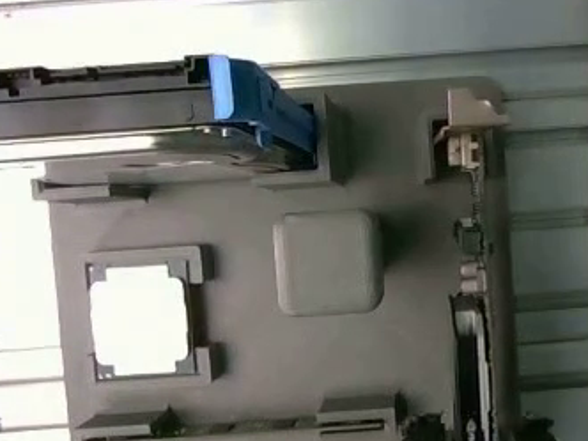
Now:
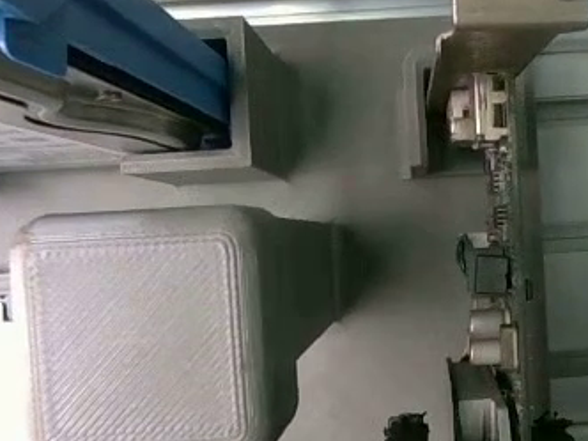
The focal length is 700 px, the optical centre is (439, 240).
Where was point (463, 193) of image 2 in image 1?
[455, 191]
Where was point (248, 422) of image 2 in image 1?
[369, 292]
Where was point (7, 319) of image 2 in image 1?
[172, 276]
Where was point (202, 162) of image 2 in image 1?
[301, 178]
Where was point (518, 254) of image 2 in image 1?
[485, 229]
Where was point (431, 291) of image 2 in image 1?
[437, 256]
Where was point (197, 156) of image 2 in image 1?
[298, 174]
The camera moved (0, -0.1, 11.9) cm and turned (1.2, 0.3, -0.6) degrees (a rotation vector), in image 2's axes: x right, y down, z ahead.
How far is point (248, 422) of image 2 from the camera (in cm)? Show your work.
Match in image 1: (369, 292)
Lens distortion: small
With the camera's turn undone = (369, 292) rotated by (-1.2, -0.3, 0.6) degrees = (365, 306)
Shift in x = 365 - 248 = 117 px
Pixels from centre = 365 - 439 = -74 px
Depth = (focal length * move right - pixels from centre * move ahead) / shift = (700 * 0 - (-74) * 11.9) / 117 = (0 - (-880.6)) / 117 = 880.6 / 117 = 7.5 cm
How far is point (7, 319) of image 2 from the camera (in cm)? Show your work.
Match in image 1: (172, 276)
Lens distortion: small
With the camera's turn undone = (172, 276) rotated by (-1.2, -0.3, 0.6) degrees = (167, 288)
Shift in x = 167 - 7 = 160 px
Pixels from centre = 167 - 439 = -272 px
Depth = (focal length * move right - pixels from centre * move ahead) / shift = (700 * 0 - (-272) * 11.9) / 160 = (0 - (-3236.8)) / 160 = 3236.8 / 160 = 20.2 cm
